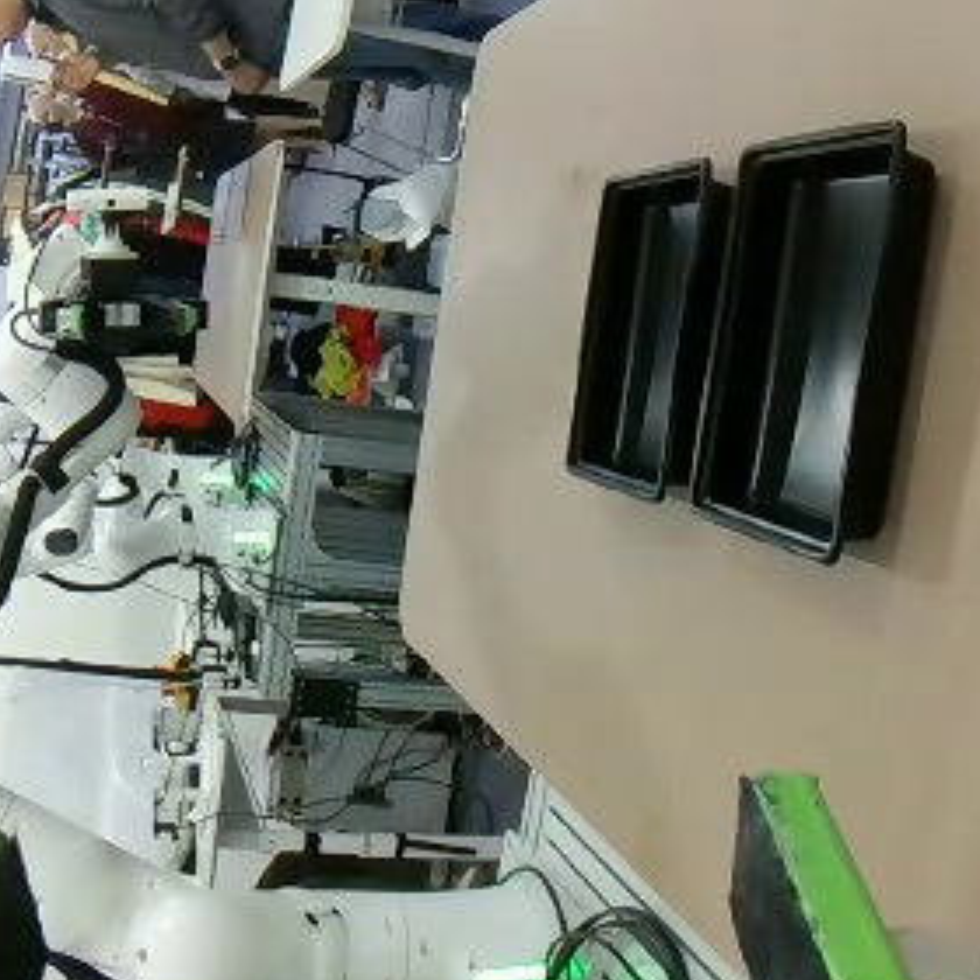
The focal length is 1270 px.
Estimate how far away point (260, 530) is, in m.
2.83
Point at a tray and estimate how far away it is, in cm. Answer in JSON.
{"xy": [831, 208], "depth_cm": 58.4}
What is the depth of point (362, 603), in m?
2.97
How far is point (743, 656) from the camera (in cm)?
62.7
